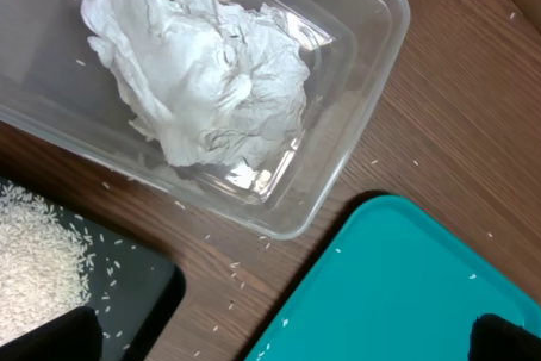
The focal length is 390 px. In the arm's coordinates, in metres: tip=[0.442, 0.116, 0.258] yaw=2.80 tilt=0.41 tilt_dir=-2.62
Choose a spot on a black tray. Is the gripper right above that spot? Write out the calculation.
Black tray: pixel (147, 291)
Going straight down, the gripper lands at: (207, 186)
Error right in the picture ≈ -0.054 m
Error up in the picture ≈ -0.092 m
Picture right, in the arm's axes = (cos(yaw), sin(yaw)) = (cos(2.80), sin(2.80)) = (-0.942, 0.335)
Picture up, in the arm's axes = (-sin(yaw), cos(yaw)) = (-0.335, -0.942)
Move = error right · picture right + error up · picture up = -0.054 · (-0.942, 0.335) + (-0.092) · (-0.335, -0.942) = (0.082, 0.069) m
Goal = tip + move = (0.442, 0.116) + (0.082, 0.069) = (0.524, 0.185) m
Length of the move = √(0.082² + 0.069²) = 0.107 m
Lined up (within 0.02 m)? 0.107 ≥ 0.02, so no
